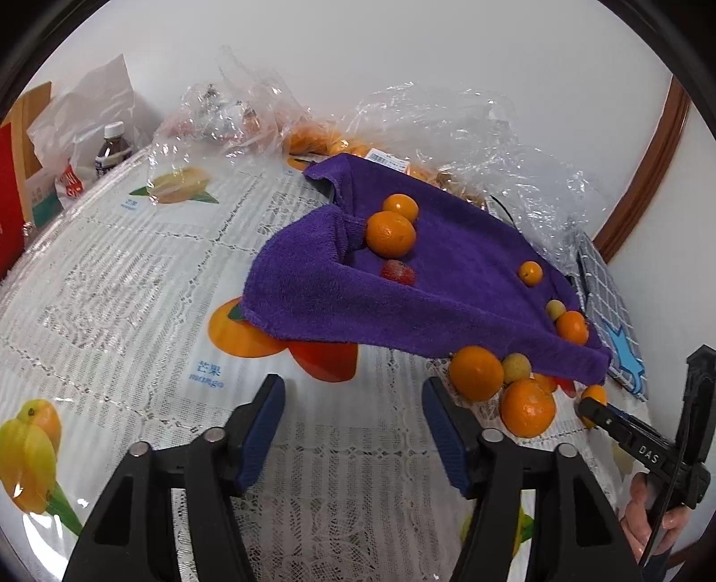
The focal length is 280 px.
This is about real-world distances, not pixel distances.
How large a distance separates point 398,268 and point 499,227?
235mm

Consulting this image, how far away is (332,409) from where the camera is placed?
126 millimetres

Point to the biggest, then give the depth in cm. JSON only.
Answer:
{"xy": [390, 233], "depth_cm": 19.8}

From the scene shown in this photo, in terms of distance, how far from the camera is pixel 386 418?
0.133 metres

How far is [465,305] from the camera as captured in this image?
0.155 m

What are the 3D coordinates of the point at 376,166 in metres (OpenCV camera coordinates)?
(0.025, -0.162, 0.277)

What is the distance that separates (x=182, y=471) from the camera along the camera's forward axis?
60mm

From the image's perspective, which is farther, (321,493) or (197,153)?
(197,153)

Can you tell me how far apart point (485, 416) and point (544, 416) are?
0.041 metres

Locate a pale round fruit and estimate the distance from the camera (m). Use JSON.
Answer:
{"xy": [516, 366], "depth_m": 0.167}

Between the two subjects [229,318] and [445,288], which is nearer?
[229,318]

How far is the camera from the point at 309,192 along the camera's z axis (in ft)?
0.840

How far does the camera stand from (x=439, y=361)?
0.173 meters

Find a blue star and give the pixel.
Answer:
[625, 353]

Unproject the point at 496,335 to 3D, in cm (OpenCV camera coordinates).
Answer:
(9.5, 1.6, 16.4)

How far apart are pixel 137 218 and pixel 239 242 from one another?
9.4 cm

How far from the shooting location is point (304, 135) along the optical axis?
1.004ft

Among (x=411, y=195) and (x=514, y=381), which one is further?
(x=411, y=195)

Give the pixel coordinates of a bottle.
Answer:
[112,149]

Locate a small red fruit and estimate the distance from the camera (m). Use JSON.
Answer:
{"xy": [398, 272], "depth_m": 0.177}

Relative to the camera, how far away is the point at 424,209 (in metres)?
0.303

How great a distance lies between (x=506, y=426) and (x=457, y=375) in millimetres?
55
